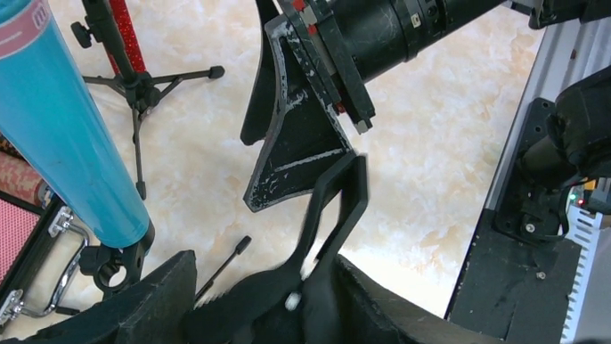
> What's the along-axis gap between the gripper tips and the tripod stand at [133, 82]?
0.292 m
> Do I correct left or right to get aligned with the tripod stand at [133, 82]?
Left
